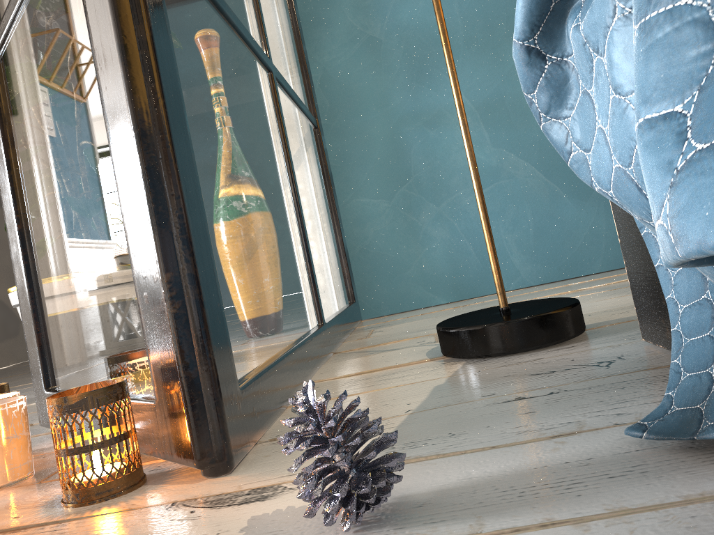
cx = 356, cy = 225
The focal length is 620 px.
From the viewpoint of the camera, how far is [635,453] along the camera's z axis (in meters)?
0.45

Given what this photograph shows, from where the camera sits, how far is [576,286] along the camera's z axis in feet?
5.46

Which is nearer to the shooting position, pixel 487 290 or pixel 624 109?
pixel 624 109

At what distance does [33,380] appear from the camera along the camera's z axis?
3.51 ft

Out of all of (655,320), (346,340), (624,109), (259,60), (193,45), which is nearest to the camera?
(624,109)

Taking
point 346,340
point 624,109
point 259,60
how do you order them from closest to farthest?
1. point 624,109
2. point 259,60
3. point 346,340

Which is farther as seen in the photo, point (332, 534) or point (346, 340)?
point (346, 340)

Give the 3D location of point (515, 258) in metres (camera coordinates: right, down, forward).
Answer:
(0.50, 0.10, 1.93)

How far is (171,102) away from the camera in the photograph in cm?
65

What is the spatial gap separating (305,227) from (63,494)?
0.80 meters

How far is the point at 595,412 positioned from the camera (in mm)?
557

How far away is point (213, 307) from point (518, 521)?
0.38 m

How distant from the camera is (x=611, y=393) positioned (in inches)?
23.8

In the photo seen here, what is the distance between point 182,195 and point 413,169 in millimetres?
1403

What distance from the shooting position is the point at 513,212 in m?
1.94

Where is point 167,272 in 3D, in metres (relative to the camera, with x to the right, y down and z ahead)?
(-0.19, 0.05, 0.60)

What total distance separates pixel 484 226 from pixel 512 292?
36.5 inches

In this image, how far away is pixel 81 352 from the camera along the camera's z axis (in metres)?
0.87

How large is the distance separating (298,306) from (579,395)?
0.60 m

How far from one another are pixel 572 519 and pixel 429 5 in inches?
73.2

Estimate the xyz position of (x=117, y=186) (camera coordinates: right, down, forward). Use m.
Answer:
(-0.26, -0.04, 0.67)

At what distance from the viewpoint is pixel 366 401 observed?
79 cm

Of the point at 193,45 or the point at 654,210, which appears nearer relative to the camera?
the point at 654,210
